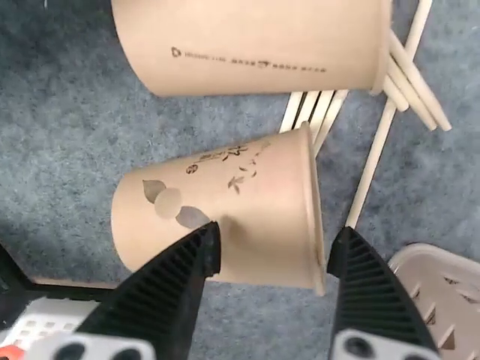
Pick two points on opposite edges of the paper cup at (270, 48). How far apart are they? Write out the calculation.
Physical size ~ 9.1 cm
Endpoints: (123, 48), (388, 48)
Size in pixels = 388 - 123 = 265 px
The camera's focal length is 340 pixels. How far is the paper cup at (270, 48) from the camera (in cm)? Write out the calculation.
Distance = focal length * physical size / size in pixels = 340 * 9.1 / 265 = 11.7 cm
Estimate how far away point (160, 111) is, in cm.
17.6
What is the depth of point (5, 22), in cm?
15.8
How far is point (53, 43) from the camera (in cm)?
16.2
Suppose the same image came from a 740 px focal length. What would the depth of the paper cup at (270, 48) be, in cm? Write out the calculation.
Distance = focal length * physical size / size in pixels = 740 * 9.1 / 265 = 25.4 cm
